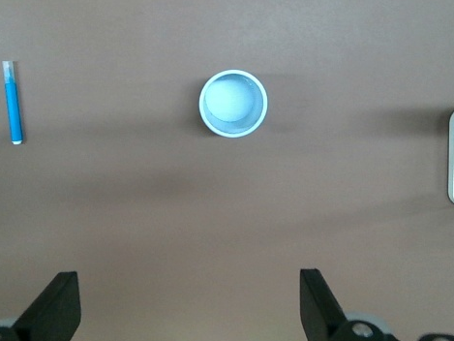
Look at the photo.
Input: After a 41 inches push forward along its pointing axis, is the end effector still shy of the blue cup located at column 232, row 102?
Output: no
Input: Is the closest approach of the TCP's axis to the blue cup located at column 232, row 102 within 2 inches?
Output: no
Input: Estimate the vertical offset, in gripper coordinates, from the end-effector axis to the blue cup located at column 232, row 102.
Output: up 2.7 inches
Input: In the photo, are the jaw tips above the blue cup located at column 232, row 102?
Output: no
